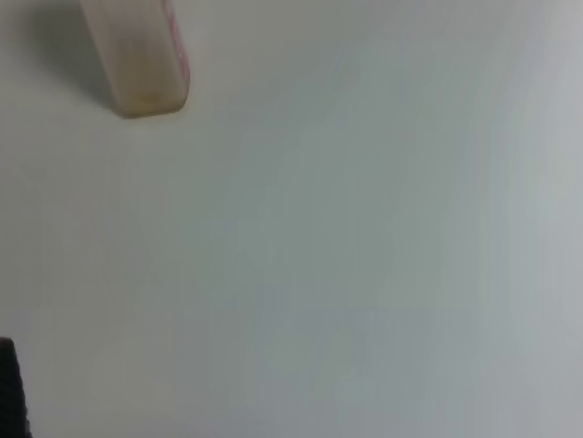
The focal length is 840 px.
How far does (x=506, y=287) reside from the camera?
1.267 ft

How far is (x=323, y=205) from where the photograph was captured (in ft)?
1.39

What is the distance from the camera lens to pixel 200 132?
461 millimetres

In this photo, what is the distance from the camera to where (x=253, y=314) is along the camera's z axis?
0.39m

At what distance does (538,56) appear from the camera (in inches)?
18.85

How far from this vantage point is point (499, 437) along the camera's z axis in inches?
13.53

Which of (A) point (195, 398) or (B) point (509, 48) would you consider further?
(B) point (509, 48)

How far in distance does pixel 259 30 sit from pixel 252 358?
22.1 cm

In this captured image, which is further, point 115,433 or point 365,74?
point 365,74

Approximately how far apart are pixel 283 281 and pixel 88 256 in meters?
0.10

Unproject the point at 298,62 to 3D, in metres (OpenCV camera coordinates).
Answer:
(0.004, -0.091, 0.490)

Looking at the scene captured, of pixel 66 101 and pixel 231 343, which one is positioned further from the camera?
pixel 66 101

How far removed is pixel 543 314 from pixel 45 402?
221 millimetres

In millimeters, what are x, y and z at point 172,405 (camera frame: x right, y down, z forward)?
(-50, 79, 365)

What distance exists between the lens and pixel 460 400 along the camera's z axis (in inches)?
13.96

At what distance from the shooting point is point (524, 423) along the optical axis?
347 millimetres

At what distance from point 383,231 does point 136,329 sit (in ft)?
0.41

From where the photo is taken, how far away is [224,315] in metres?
0.39

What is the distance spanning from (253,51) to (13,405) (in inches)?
15.70

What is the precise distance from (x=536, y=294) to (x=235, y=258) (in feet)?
0.47

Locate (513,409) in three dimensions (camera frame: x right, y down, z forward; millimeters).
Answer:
(93, 79, 350)
